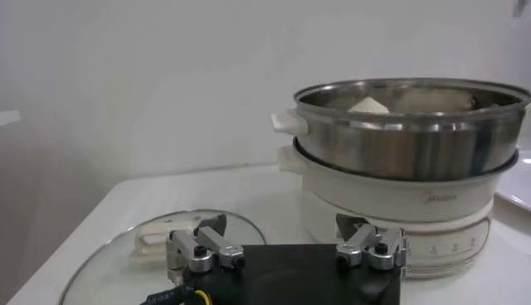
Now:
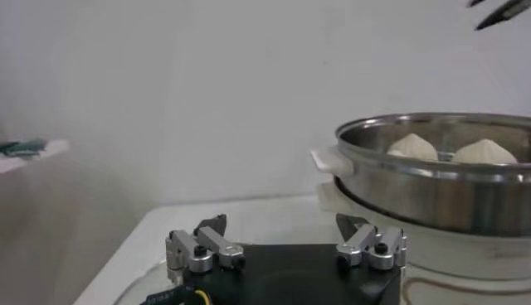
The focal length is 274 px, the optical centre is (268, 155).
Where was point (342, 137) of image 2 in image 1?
[301, 100]
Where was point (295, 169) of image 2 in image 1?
[262, 138]
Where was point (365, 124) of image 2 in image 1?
[324, 90]
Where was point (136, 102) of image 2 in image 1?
[92, 71]
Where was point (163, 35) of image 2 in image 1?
out of view
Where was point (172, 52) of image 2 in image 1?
[127, 16]
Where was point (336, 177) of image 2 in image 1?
[295, 140]
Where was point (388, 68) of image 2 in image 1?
[350, 36]
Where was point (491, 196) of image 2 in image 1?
[431, 145]
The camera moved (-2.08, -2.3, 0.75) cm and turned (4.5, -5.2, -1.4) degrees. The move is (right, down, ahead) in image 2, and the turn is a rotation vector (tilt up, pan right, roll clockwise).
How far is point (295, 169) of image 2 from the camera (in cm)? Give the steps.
Same point in image 1: (262, 138)
Lens distortion: small
With the camera's turn undone = (262, 138) rotated by (-4.5, 5.2, 1.4) degrees = (287, 160)
Disparity in y = 160 - 169 = -9 px, too small to triangulate
Depth ≈ 69.2 cm
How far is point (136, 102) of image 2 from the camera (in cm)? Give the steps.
Same point in image 1: (92, 71)
Lens distortion: small
With the camera's turn undone = (92, 71) rotated by (-4.5, 5.2, 1.4) degrees = (130, 94)
Disparity in y = 94 - 102 = -8 px, too small to triangulate
Depth ≈ 64.0 cm
